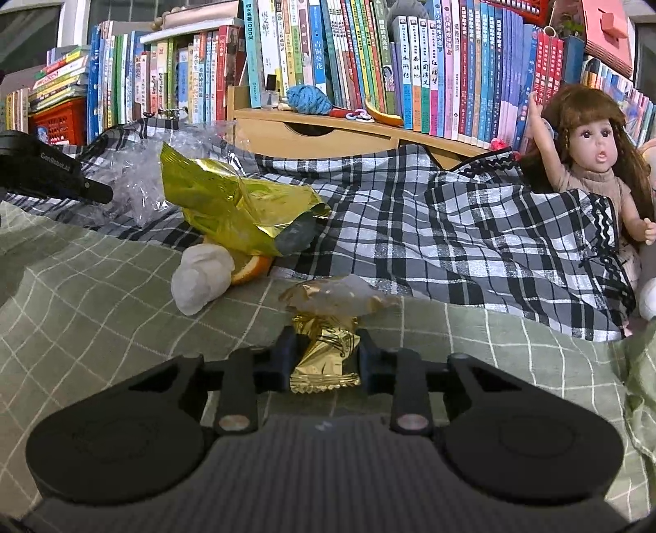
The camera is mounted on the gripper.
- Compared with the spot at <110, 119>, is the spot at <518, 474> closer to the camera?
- Yes.
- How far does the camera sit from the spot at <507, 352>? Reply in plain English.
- The picture puts the spot at <507, 352> at a depth of 162 mm.
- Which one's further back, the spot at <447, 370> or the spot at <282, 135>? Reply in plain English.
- As for the spot at <447, 370> and the spot at <282, 135>, the farther away is the spot at <282, 135>.
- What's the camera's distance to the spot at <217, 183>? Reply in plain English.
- The distance from the camera to the spot at <217, 183> comes out to 170 mm.
